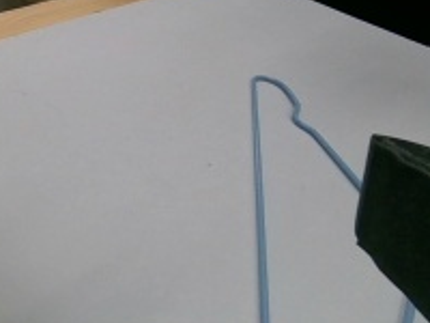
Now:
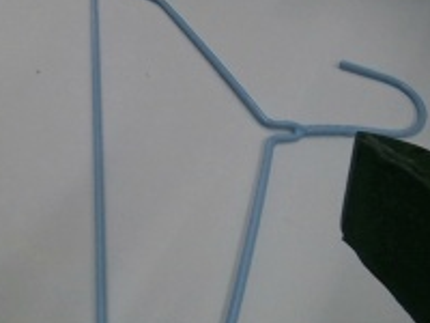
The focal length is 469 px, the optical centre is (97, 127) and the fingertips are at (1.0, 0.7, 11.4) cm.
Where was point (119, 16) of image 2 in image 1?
[276, 136]
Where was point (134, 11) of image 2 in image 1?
[289, 136]
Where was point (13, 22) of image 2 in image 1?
[187, 124]
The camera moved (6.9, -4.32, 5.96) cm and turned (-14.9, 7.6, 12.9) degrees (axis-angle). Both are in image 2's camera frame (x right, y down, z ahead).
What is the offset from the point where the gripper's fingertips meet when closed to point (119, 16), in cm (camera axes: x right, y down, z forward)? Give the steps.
In image 1: (276, 136)
Lens distortion: small
Corrected for the turn = (276, 136) rotated by (14.9, -7.6, -12.9) degrees = (197, -19)
Disparity in x = 197 - 119 = 78 px
Pixels from centre = 197 - 97 = 100 px
Depth = (focal length * move right - pixels from centre * move ahead) / disparity = (469 * 6.9 - 100 * 5.96) / 78 = (3236.1 - 596) / 78 = 2640.1 / 78 = 33.8 cm
Right of the camera = (x - centre x) * depth / focal length = (119 - 97) * 33.8 / 469 = 1.6 cm
Down from the camera = (y - centre y) * depth / focal length = (16 - 127) * 33.8 / 469 = -8.0 cm
From the fingertips = (right, down, depth) - fingertips = (1.6, -8.0, 33.8) - (1.0, 0.7, 11.4) = (0.6, -8.7, 22.4) cm
Between the fingers? no
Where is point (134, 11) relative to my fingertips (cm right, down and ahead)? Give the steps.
In image 1: (289, 136)
Lens distortion: small
Corrected for the turn = (289, 136) rotated by (14.9, -7.6, -12.9) degrees = (209, -22)
Disparity in x = 209 - 134 = 75 px
Pixels from centre = 209 - 97 = 112 px
Depth = (focal length * move right - pixels from centre * move ahead) / disparity = (469 * 6.9 - 112 * 5.96) / 75 = (3236.1 - 667.52) / 75 = 2568.58 / 75 = 34.2 cm
Right of the camera = (x - centre x) * depth / focal length = (134 - 97) * 34.2 / 469 = 2.7 cm
Down from the camera = (y - centre y) * depth / focal length = (11 - 127) * 34.2 / 469 = -8.5 cm
From the fingertips = (right, down, depth) - fingertips = (2.7, -8.5, 34.2) - (1.0, 0.7, 11.4) = (1.7, -9.2, 22.8) cm
Between the fingers? no
